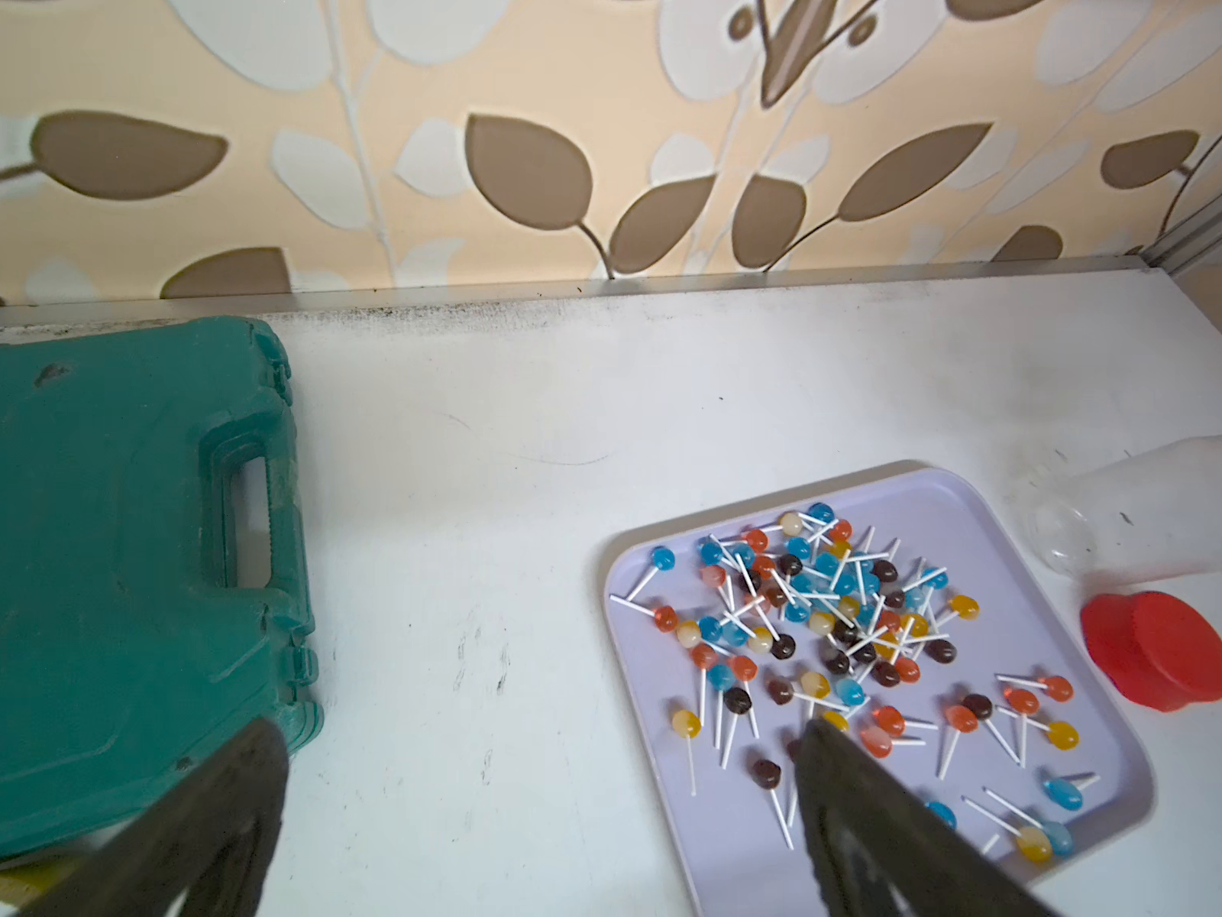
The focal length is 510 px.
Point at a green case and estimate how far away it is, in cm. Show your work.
Pixel: (34, 578)
Opposite edges: (22, 345), (71, 838)
Apparent span = √((71 - 22)² + (838 - 345)²) = 495 px
Real span ≈ 24.5 cm
Distance = focal length × real span / apparent span = 510 × 24.5 / 495 = 25.2 cm
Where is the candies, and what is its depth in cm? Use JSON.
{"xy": [844, 628], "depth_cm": 33.0}
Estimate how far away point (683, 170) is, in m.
0.401
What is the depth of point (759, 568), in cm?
34.2
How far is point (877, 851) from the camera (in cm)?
7.2
